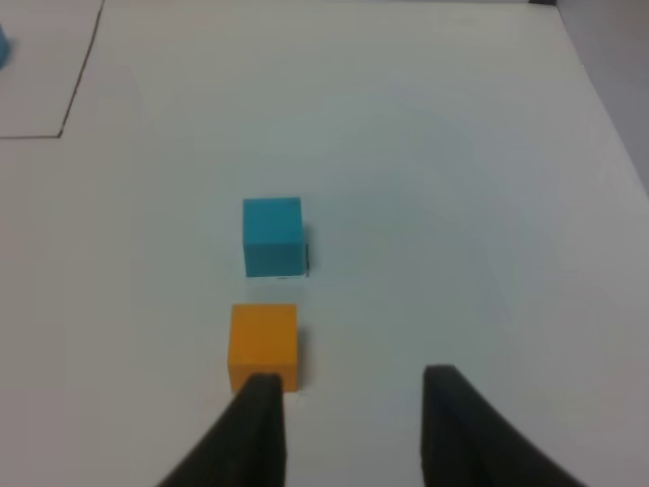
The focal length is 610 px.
How far back from the lens is the point at column 578, row 193? A rough figure will do. Use a full sentence.
Answer:
The distance from the camera to the point at column 578, row 193 is 19 in.
Find the real distance, not the image one, between the point at column 178, row 340 and the point at column 153, row 408. A rough figure will do. Use a full sentence.
Answer:
The actual distance between the point at column 178, row 340 and the point at column 153, row 408 is close to 2 in.
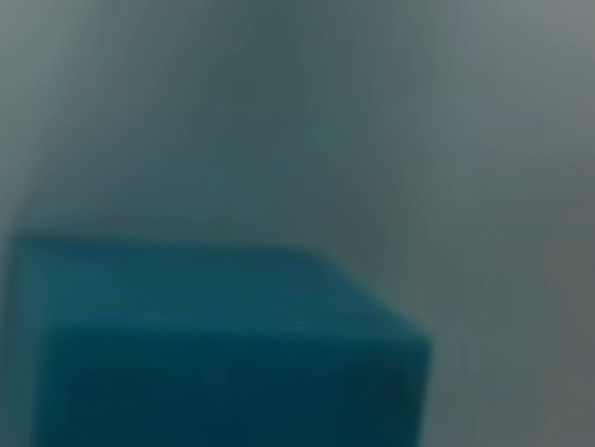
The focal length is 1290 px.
How far back from the lens is the point at column 80, row 155? A rough figure will do. Use a full sentence.
Answer:
The distance from the camera to the point at column 80, row 155 is 6 in.
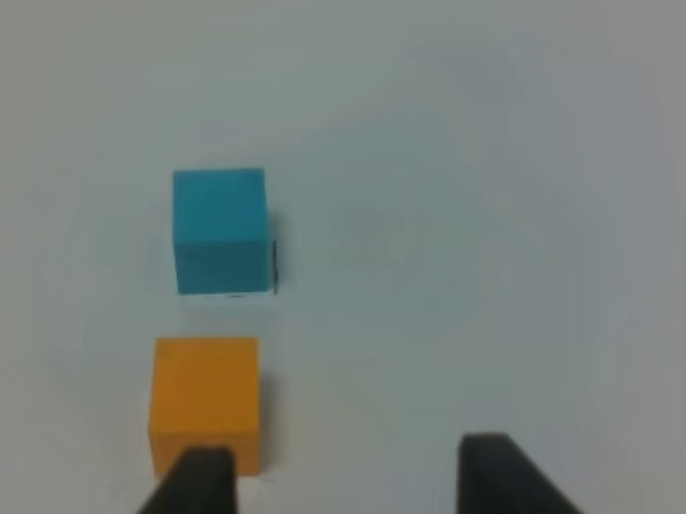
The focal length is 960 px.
How far back from the lens is the point at column 145, row 167? A rough figure will do. Use a full sentence.
Answer:
The distance from the camera to the point at column 145, row 167 is 19 in.
